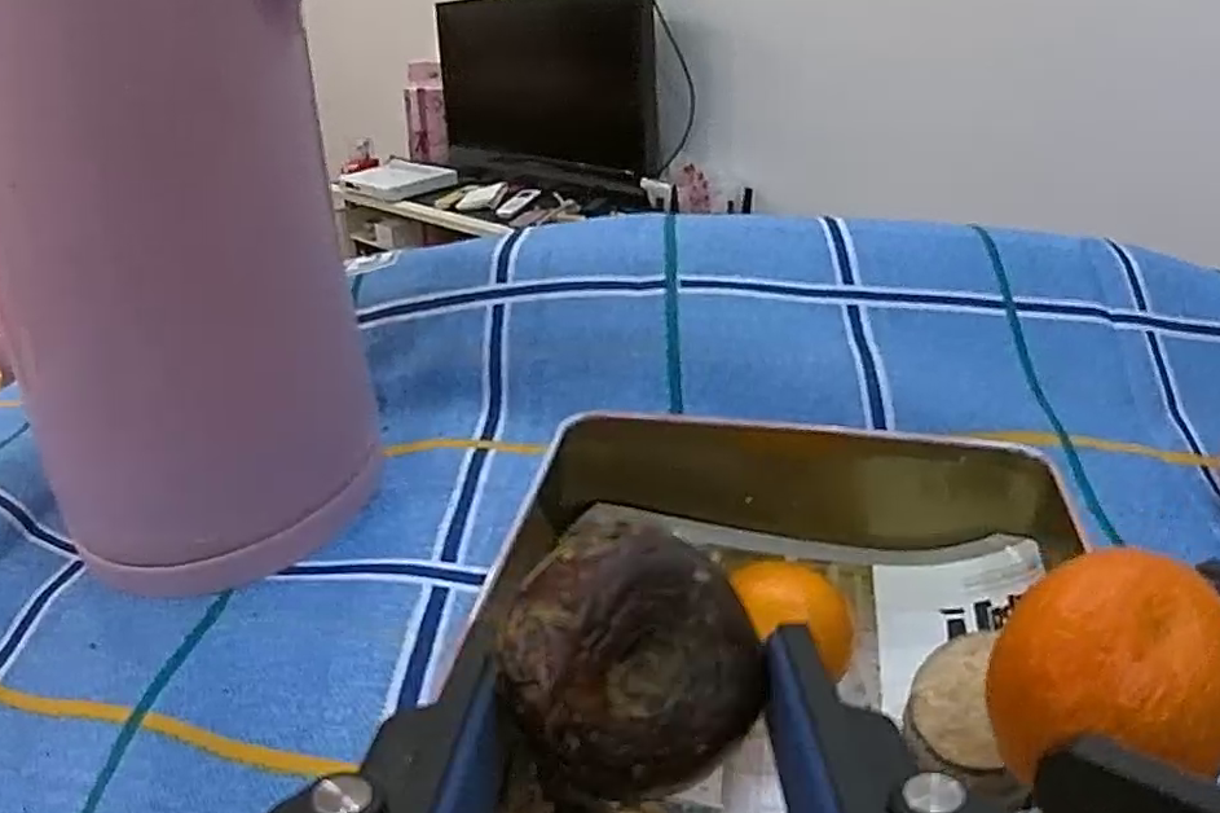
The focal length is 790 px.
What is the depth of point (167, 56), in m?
0.168
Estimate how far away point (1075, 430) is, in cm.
29.1
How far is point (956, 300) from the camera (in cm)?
33.3
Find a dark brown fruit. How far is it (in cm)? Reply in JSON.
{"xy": [629, 657], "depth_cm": 10.2}
